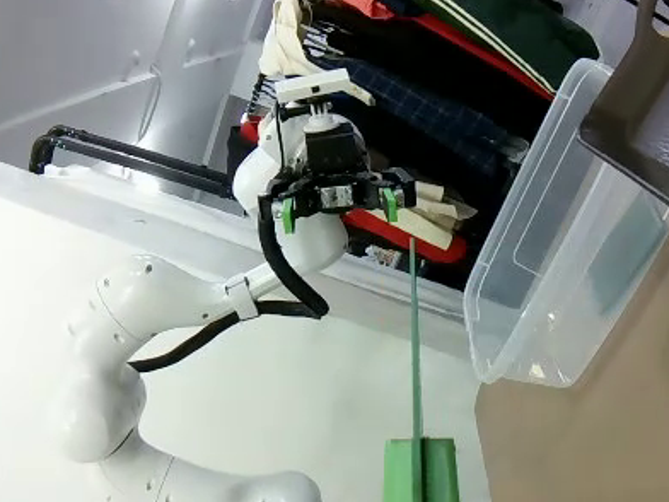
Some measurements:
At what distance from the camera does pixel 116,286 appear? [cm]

76.5

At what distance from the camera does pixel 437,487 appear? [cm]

14.0

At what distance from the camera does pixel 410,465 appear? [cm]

14.8

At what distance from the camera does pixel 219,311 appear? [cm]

80.1

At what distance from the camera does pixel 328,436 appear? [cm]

197.5

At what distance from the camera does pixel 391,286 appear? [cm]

213.1

